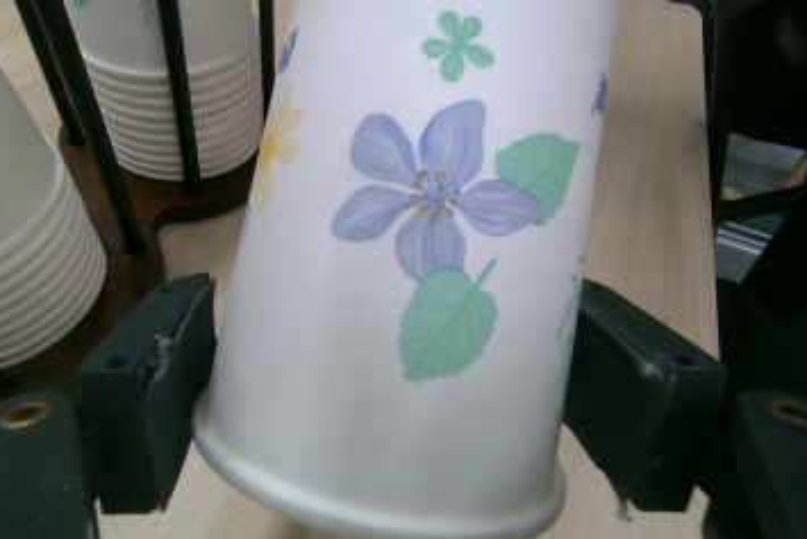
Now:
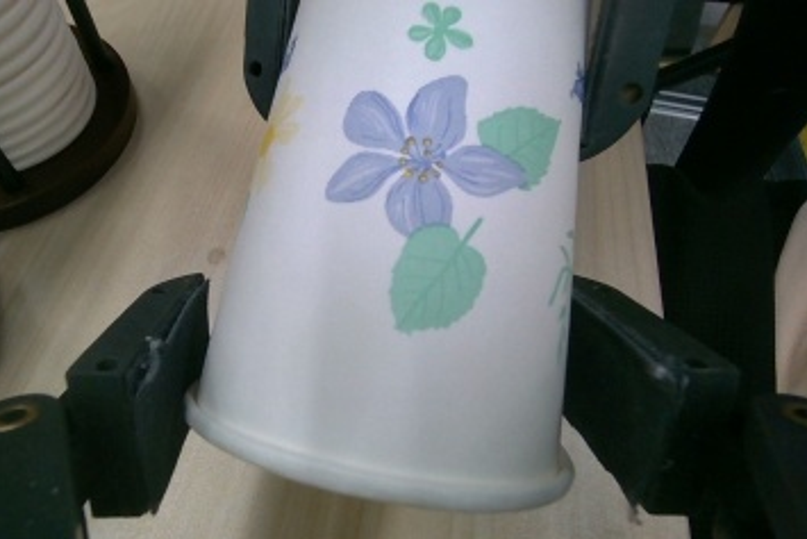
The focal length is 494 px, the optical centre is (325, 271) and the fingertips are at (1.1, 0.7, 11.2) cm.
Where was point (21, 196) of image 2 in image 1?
[198, 198]
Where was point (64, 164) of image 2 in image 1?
[234, 181]
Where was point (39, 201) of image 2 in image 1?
[208, 205]
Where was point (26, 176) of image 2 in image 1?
[205, 184]
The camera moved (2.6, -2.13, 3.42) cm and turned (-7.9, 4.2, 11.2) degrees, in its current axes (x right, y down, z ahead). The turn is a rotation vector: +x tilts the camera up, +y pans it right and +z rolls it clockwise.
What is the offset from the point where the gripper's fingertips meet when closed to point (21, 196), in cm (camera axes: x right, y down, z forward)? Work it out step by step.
Same point in image 1: (198, 198)
Lens distortion: small
With the camera's turn undone = (198, 198) rotated by (7.9, -4.2, -11.2) degrees = (135, 156)
Parallax in x = 135 - 21 = 114 px
Pixels from centre = 135 - 325 = -190 px
Depth = (focal length · move right - pixels from centre · move ahead) / parallax = (494 · 2.6 - (-190) · 3.42) / 114 = (1284.4 - (-649.8)) / 114 = 1934.2 / 114 = 17.0 cm
Right of the camera = (x - centre x) · depth / focal length = (21 - 325) · 17.0 / 494 = -10.5 cm
Down from the camera = (y - centre y) · depth / focal length = (196 - 271) · 17.0 / 494 = -2.6 cm
Offset = (right, down, depth) - fingertips = (-10.5, -2.6, 17.0) - (1.1, 0.7, 11.2) = (-11.6, -3.3, 5.8) cm
Between the fingers? no
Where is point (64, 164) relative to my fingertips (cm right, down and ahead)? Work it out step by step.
Same point in image 1: (234, 181)
Lens distortion: small
With the camera's turn undone = (234, 181) rotated by (7.9, -4.2, -11.2) degrees = (169, 131)
Parallax in x = 169 - 64 = 105 px
Pixels from centre = 169 - 325 = -156 px
Depth = (focal length · move right - pixels from centre · move ahead) / parallax = (494 · 2.6 - (-156) · 3.42) / 105 = (1284.4 - (-533.52)) / 105 = 1817.92 / 105 = 17.3 cm
Right of the camera = (x - centre x) · depth / focal length = (64 - 325) · 17.3 / 494 = -9.1 cm
Down from the camera = (y - centre y) · depth / focal length = (164 - 271) · 17.3 / 494 = -3.7 cm
Offset = (right, down, depth) - fingertips = (-9.1, -3.7, 17.3) - (1.1, 0.7, 11.2) = (-10.2, -4.4, 6.1) cm
Between the fingers? no
